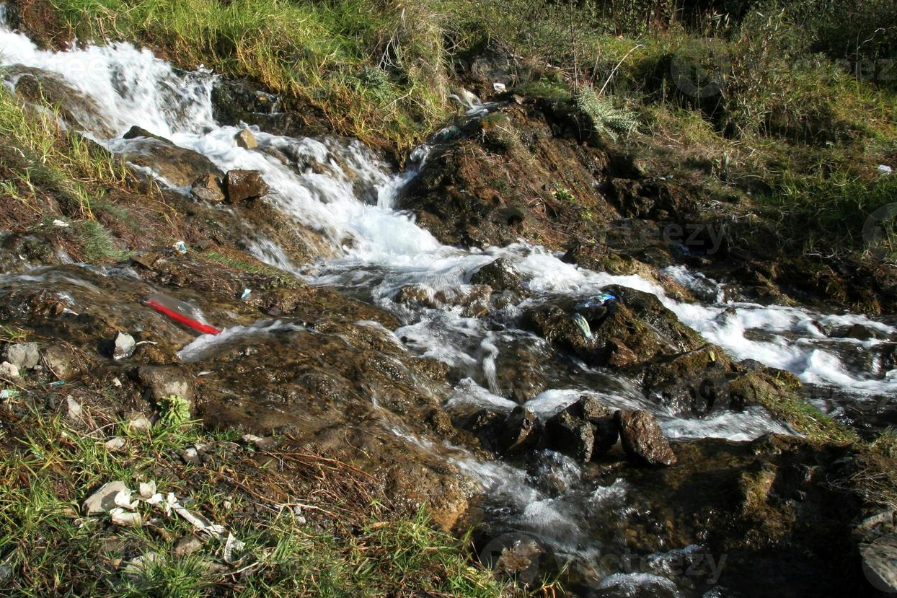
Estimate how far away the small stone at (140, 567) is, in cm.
226.0
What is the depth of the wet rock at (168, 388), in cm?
303.3
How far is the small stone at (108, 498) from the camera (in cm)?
249.2
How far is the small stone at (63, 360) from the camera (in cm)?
302.3
